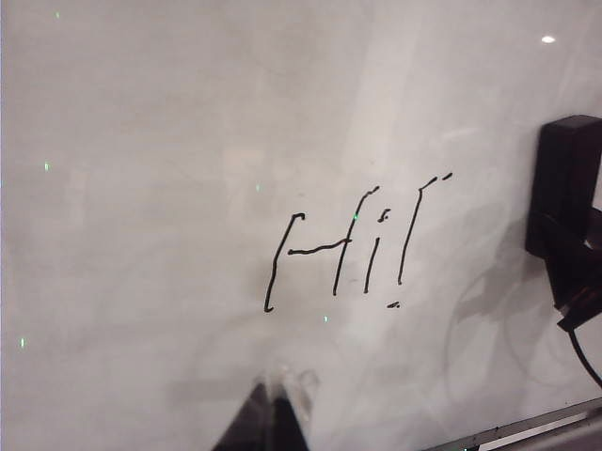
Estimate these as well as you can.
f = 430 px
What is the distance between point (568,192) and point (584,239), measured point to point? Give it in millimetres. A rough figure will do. approx 45 mm
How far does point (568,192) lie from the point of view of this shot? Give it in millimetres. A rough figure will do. 334 mm, roughly.
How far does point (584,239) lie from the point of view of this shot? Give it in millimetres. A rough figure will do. It's roughly 349 mm from the lens.
